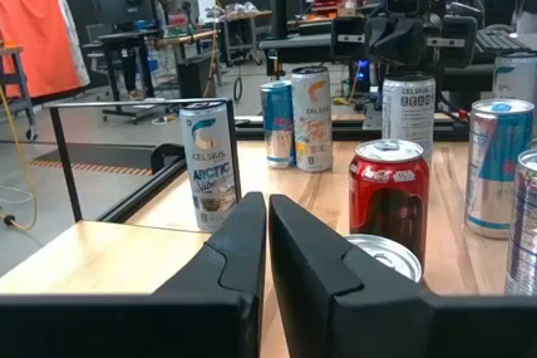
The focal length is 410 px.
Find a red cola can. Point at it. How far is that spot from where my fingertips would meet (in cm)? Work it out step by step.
Where the fingertips would meet: at (267, 210), depth ≈ 11.0 cm
Red cola can: at (389, 171), depth ≈ 32.1 cm
Forward = object depth - fingertip depth = 32.1 - 11.0 = 21.1 cm
Right of the fingertips ≈ 11.6 cm
Down from the fingertips ≈ 0.6 cm
Total distance = √(forward² + right² + down²) = √(21.1² + 11.6² + 0.6²) = 24.1 cm
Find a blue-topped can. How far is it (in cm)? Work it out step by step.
Position in the image: (277, 91)
Opposite edges: (275, 82), (280, 167)
Apparent size = √((280 - 275)² + (167 - 82)²) = 85 px
Real size ≈ 13.6 cm
Depth = focal length · real size / apparent size = 410 · 13.6 / 85 = 65.6 cm
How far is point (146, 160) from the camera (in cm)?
332.3
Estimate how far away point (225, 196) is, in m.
0.47
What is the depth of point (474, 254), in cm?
39.0
